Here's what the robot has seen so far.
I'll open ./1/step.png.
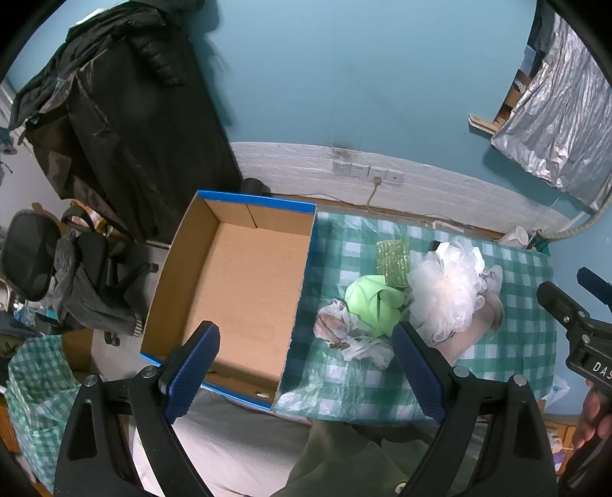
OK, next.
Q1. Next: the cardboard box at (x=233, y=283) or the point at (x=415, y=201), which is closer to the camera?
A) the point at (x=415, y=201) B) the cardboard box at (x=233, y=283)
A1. B)

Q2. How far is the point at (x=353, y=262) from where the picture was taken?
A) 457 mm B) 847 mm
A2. A)

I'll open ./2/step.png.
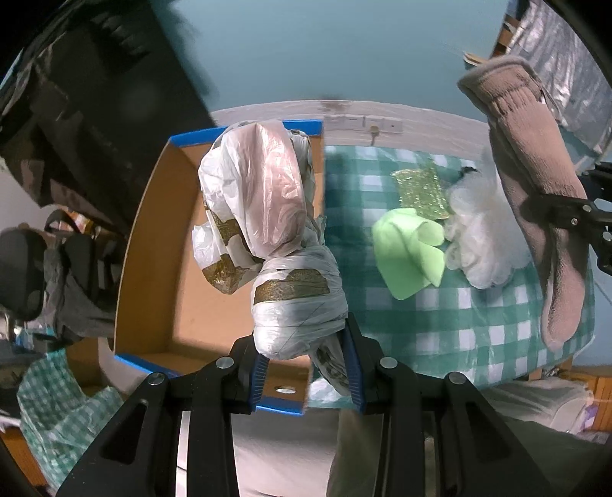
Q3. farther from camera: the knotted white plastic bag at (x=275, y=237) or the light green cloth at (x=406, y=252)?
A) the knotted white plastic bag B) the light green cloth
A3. B)

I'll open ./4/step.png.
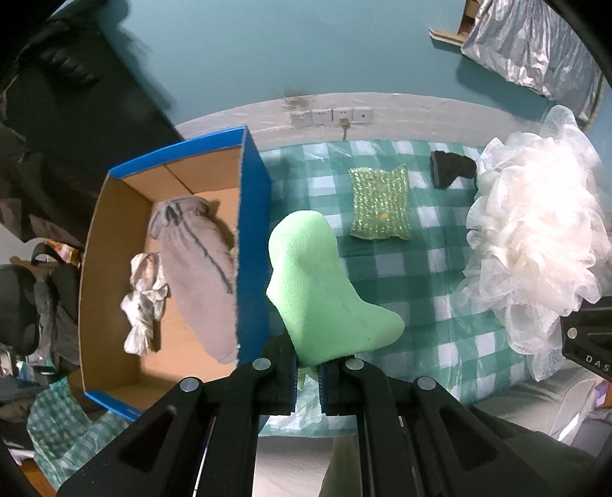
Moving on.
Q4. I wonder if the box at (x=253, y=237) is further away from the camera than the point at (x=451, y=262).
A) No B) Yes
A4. A)

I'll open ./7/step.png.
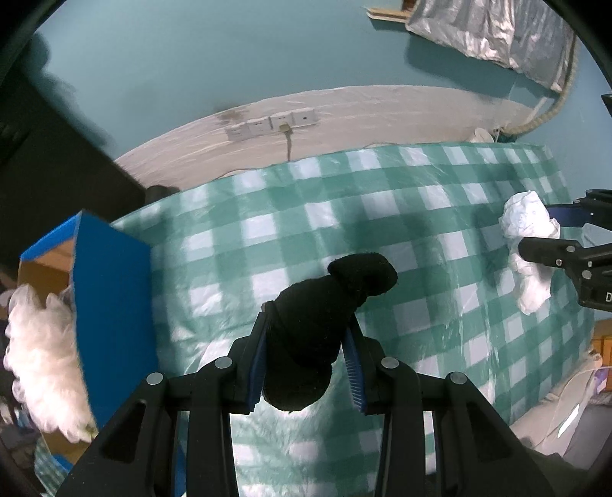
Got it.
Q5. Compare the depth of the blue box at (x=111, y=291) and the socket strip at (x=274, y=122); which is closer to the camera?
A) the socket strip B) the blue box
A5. B)

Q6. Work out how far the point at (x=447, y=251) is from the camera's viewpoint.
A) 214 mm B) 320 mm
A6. A)

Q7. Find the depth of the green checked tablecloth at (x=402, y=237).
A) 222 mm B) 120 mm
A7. A)

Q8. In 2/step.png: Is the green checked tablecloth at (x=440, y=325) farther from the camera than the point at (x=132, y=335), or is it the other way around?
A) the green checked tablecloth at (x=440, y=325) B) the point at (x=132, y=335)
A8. A)

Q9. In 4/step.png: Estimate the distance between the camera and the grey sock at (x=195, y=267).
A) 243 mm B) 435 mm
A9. A)

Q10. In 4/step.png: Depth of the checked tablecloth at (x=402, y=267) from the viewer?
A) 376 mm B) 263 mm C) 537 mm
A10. B)

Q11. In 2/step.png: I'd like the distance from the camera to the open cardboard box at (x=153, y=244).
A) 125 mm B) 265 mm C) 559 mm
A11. B)

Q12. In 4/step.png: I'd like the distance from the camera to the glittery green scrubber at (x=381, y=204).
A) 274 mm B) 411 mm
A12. A)

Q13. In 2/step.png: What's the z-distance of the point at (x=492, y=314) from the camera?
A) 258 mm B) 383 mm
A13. A)

